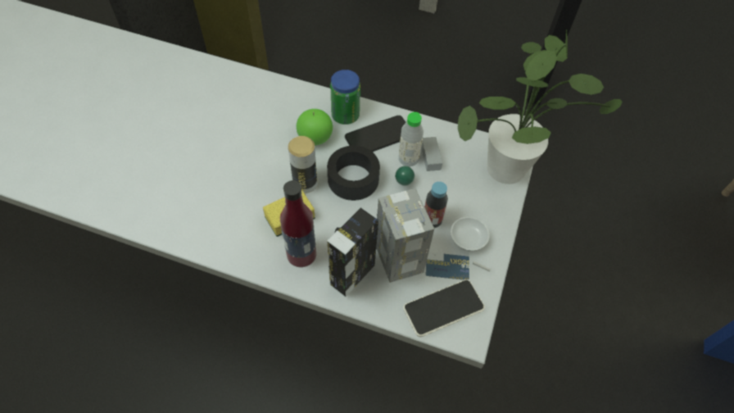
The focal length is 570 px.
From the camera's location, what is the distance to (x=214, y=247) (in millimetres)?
1143

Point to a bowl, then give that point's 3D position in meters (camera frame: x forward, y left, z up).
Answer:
(469, 233), at (1.173, -0.212, -0.057)

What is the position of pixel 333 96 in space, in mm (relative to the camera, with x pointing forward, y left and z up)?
(1266, 76, 245)

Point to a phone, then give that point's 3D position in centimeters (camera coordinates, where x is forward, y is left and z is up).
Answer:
[443, 307], at (107.7, -14.5, -19.1)

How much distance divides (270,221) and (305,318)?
2.750ft

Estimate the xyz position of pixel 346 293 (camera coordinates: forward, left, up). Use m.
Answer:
(1.081, 0.040, -0.166)

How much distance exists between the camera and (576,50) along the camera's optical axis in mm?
2670

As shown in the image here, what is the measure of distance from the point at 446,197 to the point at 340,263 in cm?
26.3

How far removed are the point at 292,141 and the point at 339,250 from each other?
28.5 centimetres

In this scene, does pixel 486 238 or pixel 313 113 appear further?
pixel 313 113

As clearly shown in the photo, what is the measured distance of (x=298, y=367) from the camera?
181.2 cm

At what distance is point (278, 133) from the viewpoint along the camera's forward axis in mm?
1311

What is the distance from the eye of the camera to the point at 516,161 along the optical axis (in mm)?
1158

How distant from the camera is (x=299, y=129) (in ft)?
4.10

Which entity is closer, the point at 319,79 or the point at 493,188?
the point at 493,188

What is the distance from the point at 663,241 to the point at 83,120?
1.95 m

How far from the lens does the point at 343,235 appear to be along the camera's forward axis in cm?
96.8

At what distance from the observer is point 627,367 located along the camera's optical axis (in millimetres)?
1842

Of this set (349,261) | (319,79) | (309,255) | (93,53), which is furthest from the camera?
(319,79)
